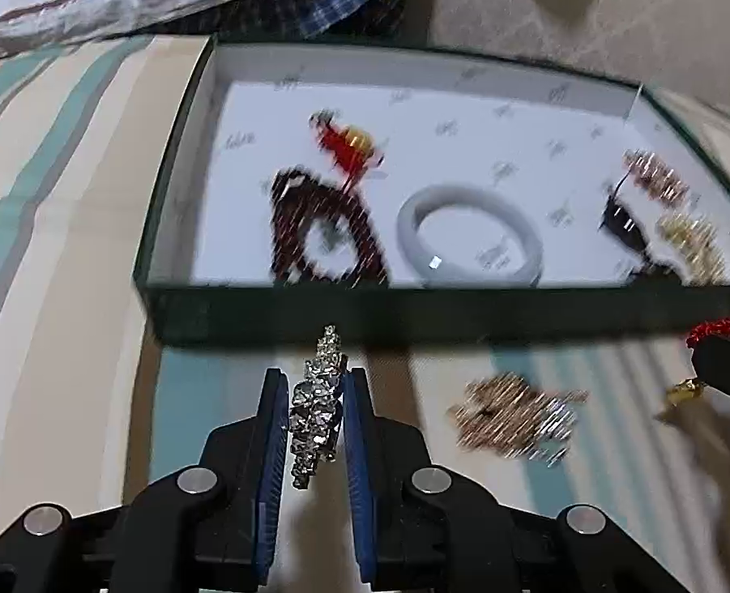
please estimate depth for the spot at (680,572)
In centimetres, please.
13.4
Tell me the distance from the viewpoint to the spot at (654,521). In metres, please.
0.148
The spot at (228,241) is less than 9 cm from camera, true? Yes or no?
no
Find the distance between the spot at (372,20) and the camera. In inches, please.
36.4
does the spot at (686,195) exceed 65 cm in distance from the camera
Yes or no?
no
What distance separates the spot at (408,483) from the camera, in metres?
0.079
